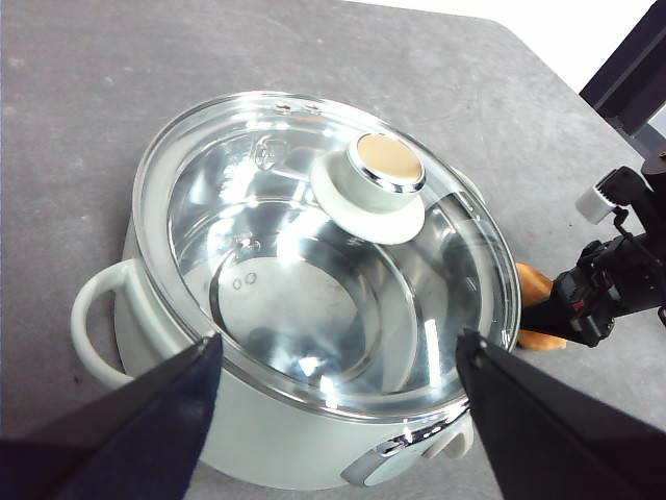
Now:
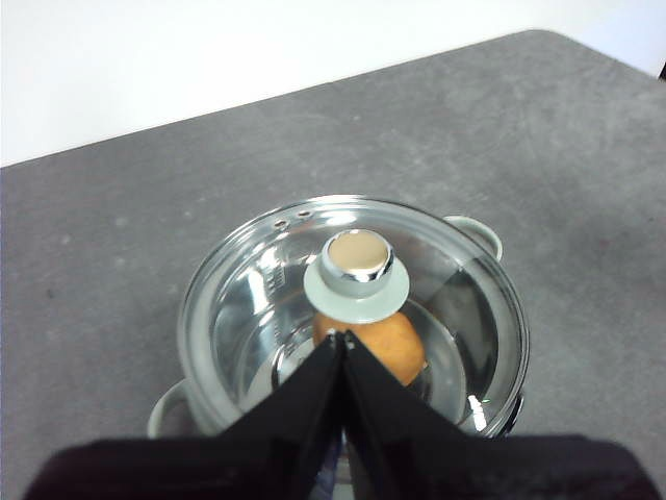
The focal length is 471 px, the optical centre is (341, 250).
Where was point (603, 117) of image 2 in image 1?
[541, 122]
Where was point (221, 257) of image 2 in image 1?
[187, 127]
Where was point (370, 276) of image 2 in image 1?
[396, 187]
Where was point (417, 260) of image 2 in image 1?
hidden
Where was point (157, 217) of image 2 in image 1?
[67, 71]
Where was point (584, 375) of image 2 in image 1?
hidden
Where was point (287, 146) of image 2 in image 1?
[240, 44]
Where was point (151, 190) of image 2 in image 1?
[63, 37]
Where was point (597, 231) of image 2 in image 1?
[528, 223]
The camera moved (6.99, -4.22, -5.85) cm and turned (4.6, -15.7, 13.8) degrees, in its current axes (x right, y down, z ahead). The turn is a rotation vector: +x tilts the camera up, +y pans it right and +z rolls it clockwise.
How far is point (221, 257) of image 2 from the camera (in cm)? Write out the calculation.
Match in image 1: (187, 127)
Lens distortion: small
Corrected for the turn = (187, 127) rotated by (-4.6, 15.7, -13.8) degrees = (303, 194)
Disparity in x = 303 - 221 = 82 px
Pixels from centre = 303 - 341 = -38 px
Depth = (focal length × move right - pixels from centre × move ahead) / disparity = (471 × 6.99 - (-38) × (-5.85)) / 82 = (3292.29 - 222.3) / 82 = 3069.99 / 82 = 37.4 cm
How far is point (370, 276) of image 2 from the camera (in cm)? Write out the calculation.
Match in image 1: (396, 187)
Lens distortion: small
Corrected for the turn = (396, 187) rotated by (-4.6, 15.7, -13.8) degrees = (519, 194)
Disparity in x = 519 - 370 = 149 px
Pixels from centre = 519 - 341 = 178 px
Depth = (focal length × move right - pixels from centre × move ahead) / disparity = (471 × 6.99 - 178 × (-5.85)) / 149 = (3292.29 - (-1041.3)) / 149 = 4333.59 / 149 = 29.1 cm
